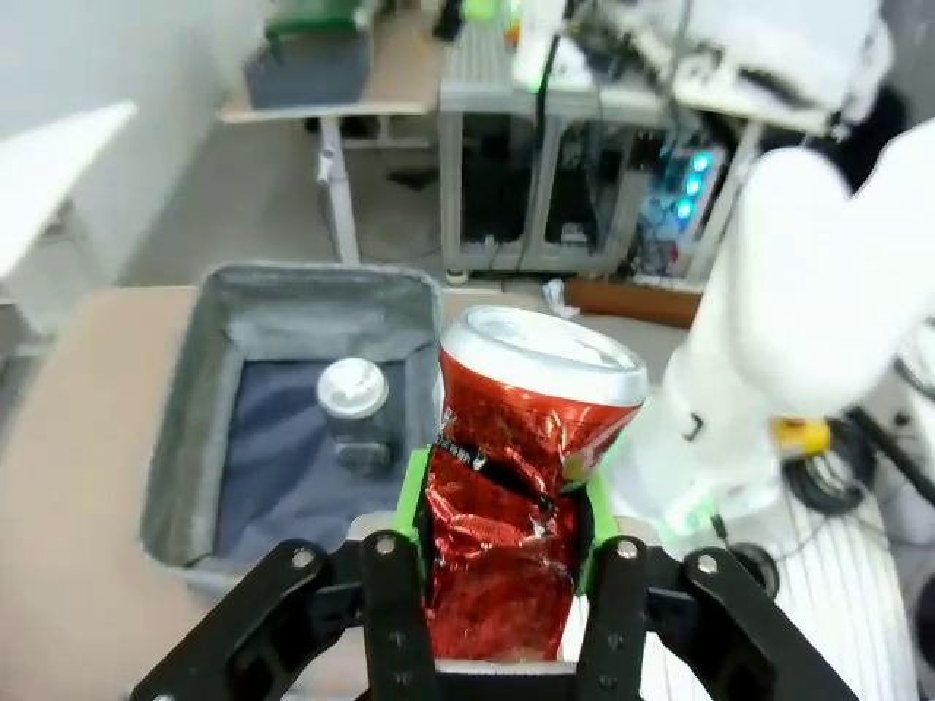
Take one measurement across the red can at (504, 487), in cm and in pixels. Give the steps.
Physical size ≈ 4.2 cm
Opposite edges: (423, 472), (588, 503)
Apparent size = √((588 - 423)² + (503 - 472)²) = 168 px
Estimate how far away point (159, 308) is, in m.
0.557
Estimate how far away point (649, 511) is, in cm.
55.8
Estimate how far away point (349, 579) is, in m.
0.103
